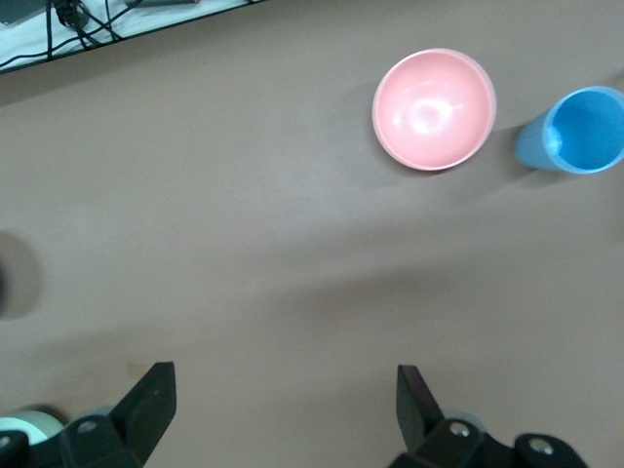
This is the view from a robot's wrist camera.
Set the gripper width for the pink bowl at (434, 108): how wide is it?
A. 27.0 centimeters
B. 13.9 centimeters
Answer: B
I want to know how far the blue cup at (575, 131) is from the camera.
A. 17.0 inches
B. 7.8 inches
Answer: A
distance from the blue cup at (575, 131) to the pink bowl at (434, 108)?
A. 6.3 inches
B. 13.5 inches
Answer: A
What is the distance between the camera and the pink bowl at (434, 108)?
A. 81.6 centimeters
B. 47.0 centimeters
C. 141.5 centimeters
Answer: B
